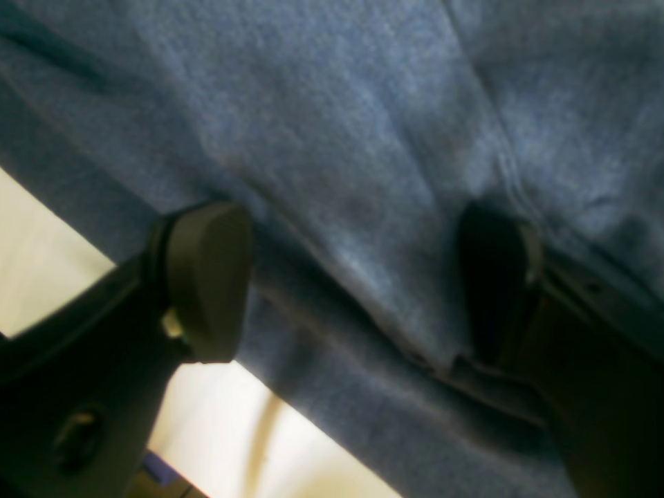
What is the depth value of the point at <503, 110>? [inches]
Looks like 3.7 inches.
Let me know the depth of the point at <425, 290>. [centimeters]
10.6 centimeters from the camera.
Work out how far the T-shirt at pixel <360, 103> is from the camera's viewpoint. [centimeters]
Close to 10.0 centimeters.
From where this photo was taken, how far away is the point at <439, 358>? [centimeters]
Approximately 10.6 centimeters.
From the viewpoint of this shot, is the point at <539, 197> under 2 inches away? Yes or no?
No
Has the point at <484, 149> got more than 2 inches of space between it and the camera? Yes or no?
Yes
